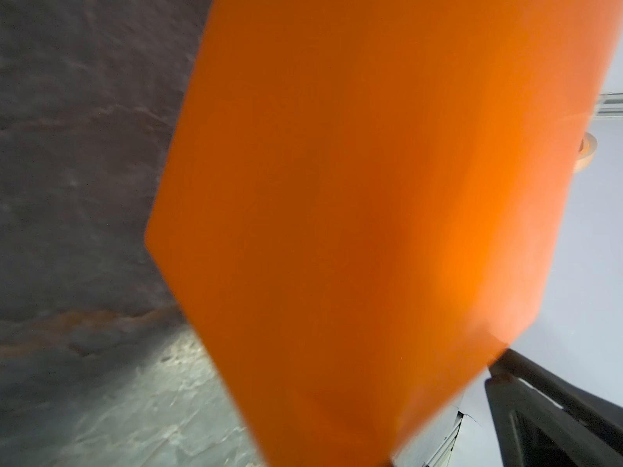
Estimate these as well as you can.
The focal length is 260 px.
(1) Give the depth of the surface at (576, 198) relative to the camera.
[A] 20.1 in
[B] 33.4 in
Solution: A
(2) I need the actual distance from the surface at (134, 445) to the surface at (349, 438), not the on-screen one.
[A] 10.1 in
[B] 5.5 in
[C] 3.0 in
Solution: C
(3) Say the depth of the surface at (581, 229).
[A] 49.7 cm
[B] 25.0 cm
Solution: A
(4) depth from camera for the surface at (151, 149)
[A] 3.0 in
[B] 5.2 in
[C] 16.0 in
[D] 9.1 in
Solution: A
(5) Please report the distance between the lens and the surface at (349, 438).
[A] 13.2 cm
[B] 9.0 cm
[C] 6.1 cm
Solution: C
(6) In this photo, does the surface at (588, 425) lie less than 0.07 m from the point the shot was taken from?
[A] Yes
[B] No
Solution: B
